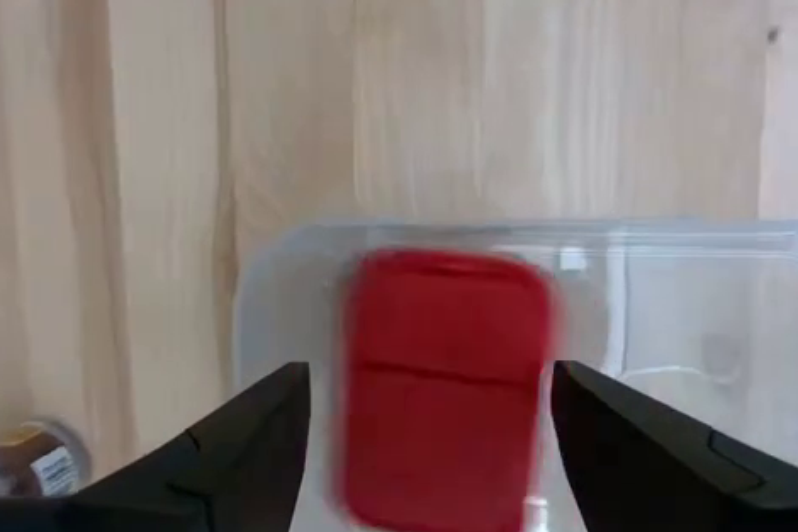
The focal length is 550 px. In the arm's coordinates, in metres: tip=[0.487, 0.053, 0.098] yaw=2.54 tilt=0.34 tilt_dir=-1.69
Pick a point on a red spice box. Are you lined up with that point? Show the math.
Red spice box: pixel (447, 396)
Where the gripper would land: (434, 367)
Error right in the image ≈ 0.003 m
Error up in the image ≈ -0.006 m
Image right, in the arm's axes = (cos(yaw), sin(yaw)) = (cos(2.54), sin(2.54)) = (-0.824, 0.566)
Image up, in the arm's axes = (-sin(yaw), cos(yaw)) = (-0.566, -0.824)
Move = error right * image right + error up * image up = 0.003 * (-0.824, 0.566) + (-0.006) * (-0.566, -0.824) = (0.001, 0.007) m
Goal = tip + move = (0.487, 0.053) + (0.001, 0.007) = (0.488, 0.060) m
Length of the move = sqrt(0.001^2 + 0.007^2) = 0.007 m
Lined up (within 0.02 m)? 0.007 < 0.02, so yes
